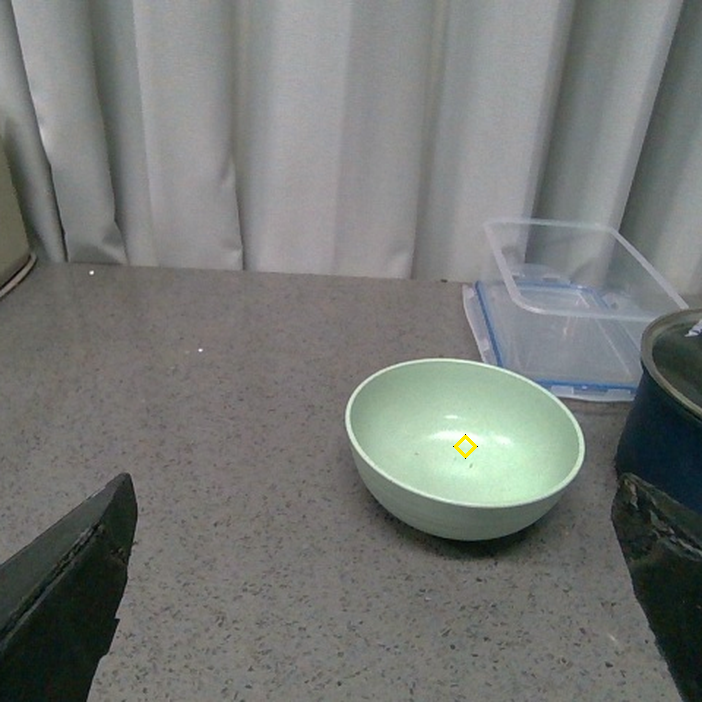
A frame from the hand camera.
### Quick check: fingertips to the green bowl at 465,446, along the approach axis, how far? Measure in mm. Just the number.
235

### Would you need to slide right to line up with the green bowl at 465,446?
Yes.

